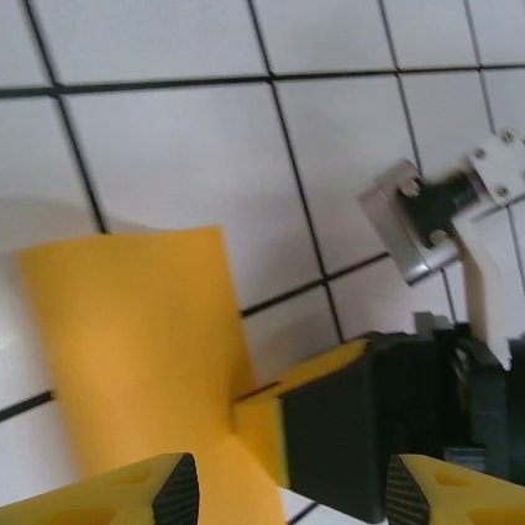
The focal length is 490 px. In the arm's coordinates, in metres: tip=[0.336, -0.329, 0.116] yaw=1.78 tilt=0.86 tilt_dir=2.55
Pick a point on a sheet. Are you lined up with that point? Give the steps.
Sheet: pixel (141, 358)
Where the gripper would land if lowered straight down: (104, 416)
Gap right in the image ≈ 0.013 m
Gap up in the image ≈ 0.021 m
Image right, in the arm's axes = (cos(yaw), sin(yaw)) = (cos(1.78), sin(1.78)) = (-0.208, 0.978)
Image up, in the arm's axes = (-sin(yaw), cos(yaw)) = (-0.978, -0.208)
Move = gap right · image right + gap up · image up = 0.013 · (-0.208, 0.978) + 0.021 · (-0.978, -0.208) = (-0.023, 0.008) m
Goal = tip + move = (0.336, -0.329) + (-0.023, 0.008) = (0.313, -0.321) m
Length of the move = √((-0.023)² + 0.008²) = 0.024 m
Lined up (within 0.02 m)? 0.024 ≥ 0.02, so no
